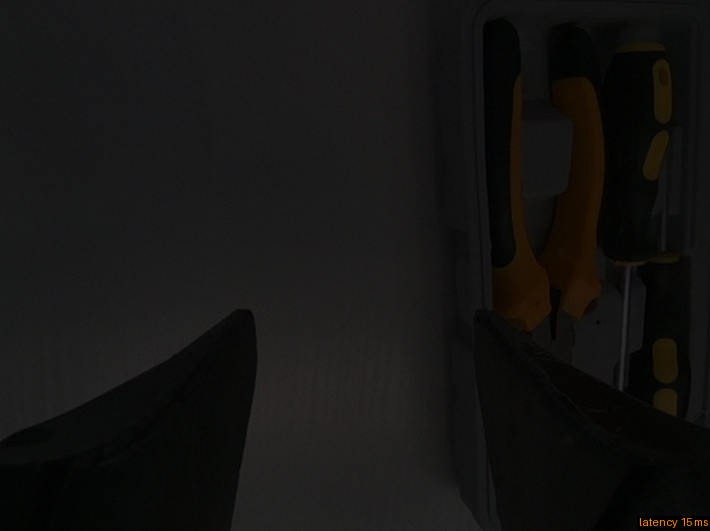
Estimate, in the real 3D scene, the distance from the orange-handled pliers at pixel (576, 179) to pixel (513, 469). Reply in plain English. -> The distance is about 14.6 cm.
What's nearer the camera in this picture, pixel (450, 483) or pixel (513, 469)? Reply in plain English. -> Going with pixel (513, 469).
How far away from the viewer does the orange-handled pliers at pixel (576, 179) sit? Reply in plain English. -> The depth is 22.4 cm.
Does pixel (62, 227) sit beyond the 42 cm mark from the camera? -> No
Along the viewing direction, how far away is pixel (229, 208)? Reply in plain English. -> Estimated at 18.9 cm.
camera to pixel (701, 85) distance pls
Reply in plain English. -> 23.2 cm or so.
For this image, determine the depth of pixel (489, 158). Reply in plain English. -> The depth is 20.3 cm.
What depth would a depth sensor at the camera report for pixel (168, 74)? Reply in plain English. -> Depth: 17.4 cm.
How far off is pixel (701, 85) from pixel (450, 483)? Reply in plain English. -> About 19.3 cm.
